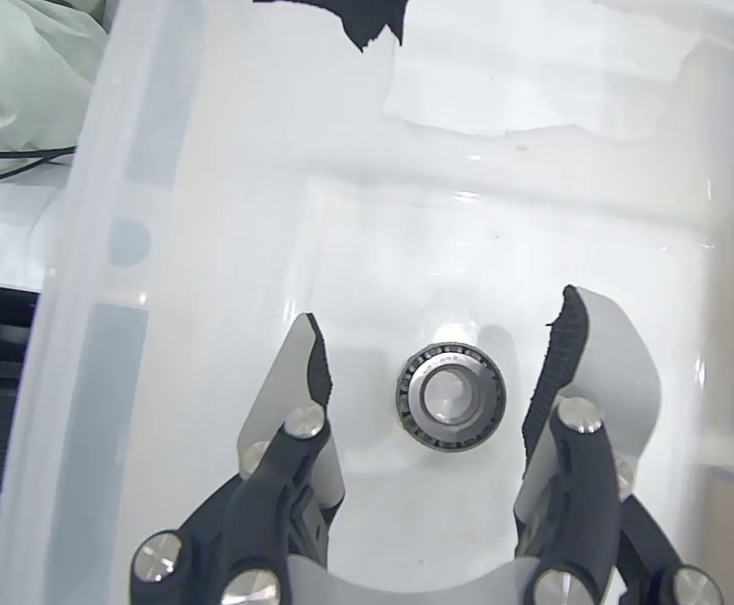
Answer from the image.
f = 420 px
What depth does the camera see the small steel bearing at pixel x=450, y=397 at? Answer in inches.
6 inches
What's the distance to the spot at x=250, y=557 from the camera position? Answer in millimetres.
64 millimetres
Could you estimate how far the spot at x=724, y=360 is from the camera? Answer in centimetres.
14 centimetres
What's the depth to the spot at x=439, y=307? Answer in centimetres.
16 centimetres
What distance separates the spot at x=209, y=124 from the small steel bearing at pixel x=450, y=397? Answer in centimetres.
11 centimetres
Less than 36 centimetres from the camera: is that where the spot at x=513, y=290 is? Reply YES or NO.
YES
